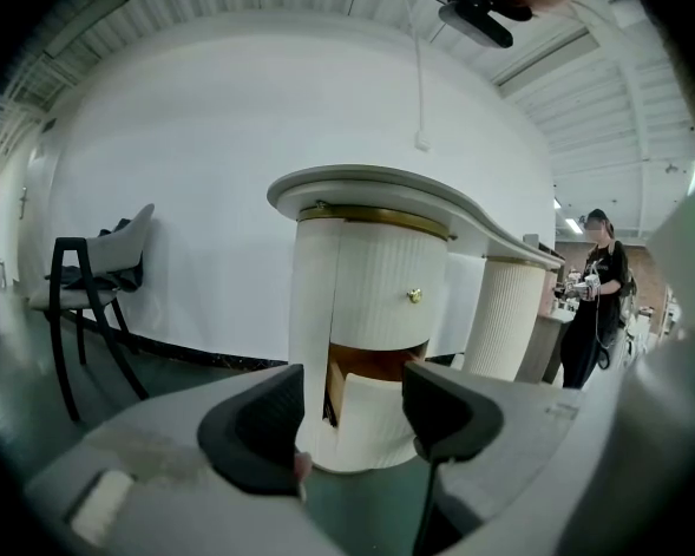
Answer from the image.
- Say the depth of the spot at pixel 474,267.
- It's 0.957 meters away.
- Can you tell me which is farther away, the spot at pixel 458,273 or the white fluted cabinet at 309,308?
- It would be the spot at pixel 458,273.
- distance camera the spot at pixel 451,237
- Roughly 0.415 meters.
- How far from the camera would you say the spot at pixel 457,328 is?
- The spot at pixel 457,328 sits about 0.995 meters away.
- Which is nearest the camera out of the spot at pixel 288,316 and the spot at pixel 487,176?
- The spot at pixel 288,316 is closer to the camera.
- So how far away from us is the spot at pixel 351,113 in this picture?
- Its depth is about 0.691 meters.
- Report the point-to-point distance between the spot at pixel 458,273 and the white fluted cabinet at 309,308.
- 0.935 meters
